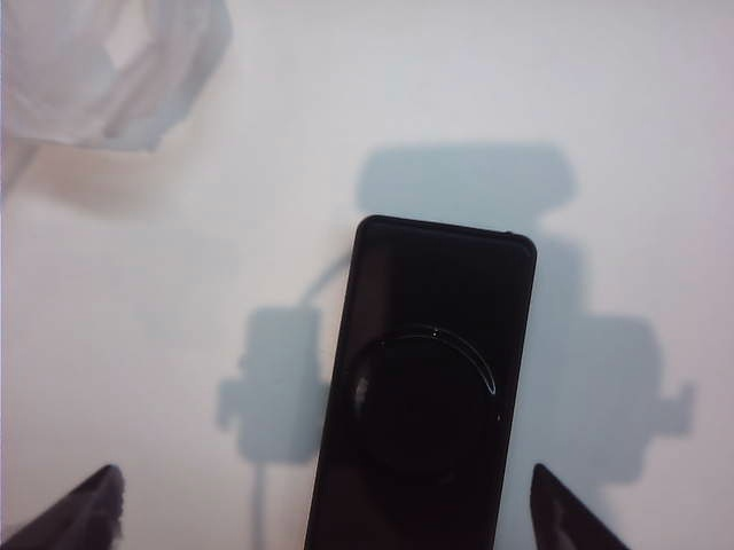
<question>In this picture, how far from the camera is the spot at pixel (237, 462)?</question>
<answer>approximately 22.2 centimetres</answer>
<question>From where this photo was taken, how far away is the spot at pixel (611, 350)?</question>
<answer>approximately 20.5 centimetres</answer>
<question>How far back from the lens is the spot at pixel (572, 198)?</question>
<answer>approximately 20.9 centimetres</answer>
